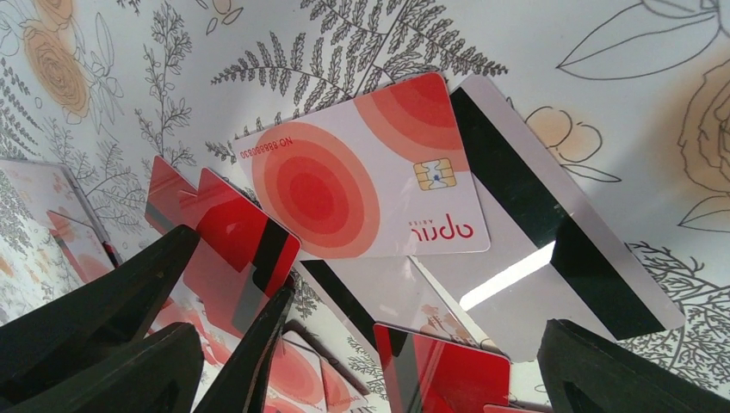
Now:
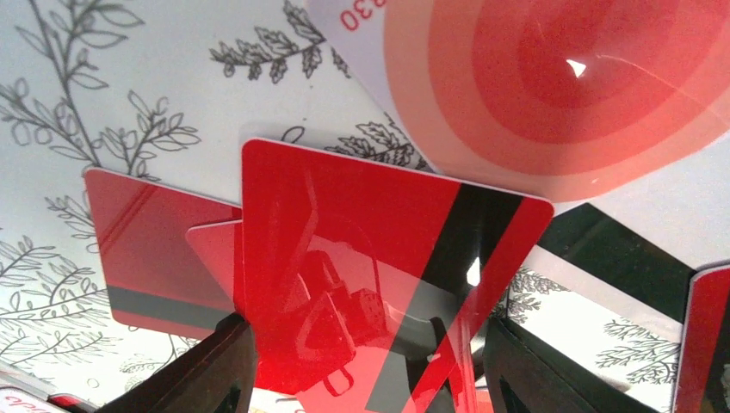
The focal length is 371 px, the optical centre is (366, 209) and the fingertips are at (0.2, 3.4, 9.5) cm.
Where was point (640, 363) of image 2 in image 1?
[370, 376]
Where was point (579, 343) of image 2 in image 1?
[338, 343]
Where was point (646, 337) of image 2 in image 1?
[368, 357]
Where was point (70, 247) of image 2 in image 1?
[142, 178]
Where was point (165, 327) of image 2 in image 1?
[162, 231]
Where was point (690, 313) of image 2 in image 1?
[378, 347]
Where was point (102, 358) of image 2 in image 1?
[134, 234]
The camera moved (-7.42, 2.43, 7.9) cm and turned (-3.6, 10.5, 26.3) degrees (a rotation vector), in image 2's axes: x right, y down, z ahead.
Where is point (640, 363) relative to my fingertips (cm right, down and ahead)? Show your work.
Same point in image 1: (370, 376)
Lens distortion: small
Corrected for the turn = (370, 376) rotated by (3.6, -10.5, -26.3) degrees = (371, 346)
Shift in x = 371 − 640 = -269 px
Pixels from centre = 371 − 366 = 5 px
Depth = (focal length × move right − pixels from centre × move ahead) / shift = (371 × (-7.42) − 5 × 7.9) / (-269) = (-2752.82 − 39.5) / (-269) = -2792.32 / (-269) = 10.4 cm
Right of the camera = (x − centre x) × depth / focal length = (640 − 366) × 10.4 / 371 = 7.7 cm
Down from the camera = (y − centre y) × depth / focal length = (363 − 209) × 10.4 / 371 = 4.3 cm
Offset = (right, down, depth) − fingertips = (7.7, 4.3, 10.4) − (0.2, 3.4, 9.5) = (7.5, 0.9, 0.9) cm
Between the fingers? no
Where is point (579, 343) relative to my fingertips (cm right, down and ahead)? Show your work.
Same point in image 1: (338, 343)
Lens distortion: small
Corrected for the turn = (338, 343) rotated by (3.6, -10.5, -26.3) degrees = (329, 334)
Shift in x = 329 − 579 = -250 px
Pixels from centre = 329 − 366 = -37 px
Depth = (focal length × move right − pixels from centre × move ahead) / shift = (371 × (-7.42) − (-37) × 7.9) / (-250) = (-2752.82 − (-292.3)) / (-250) = -2460.52 / (-250) = 9.8 cm
Right of the camera = (x − centre x) × depth / focal length = (579 − 366) × 9.8 / 371 = 5.6 cm
Down from the camera = (y − centre y) × depth / focal length = (343 − 209) × 9.8 / 371 = 3.5 cm
Offset = (right, down, depth) − fingertips = (5.6, 3.5, 9.8) − (0.2, 3.4, 9.5) = (5.4, 0.1, 0.3) cm
Between the fingers? no
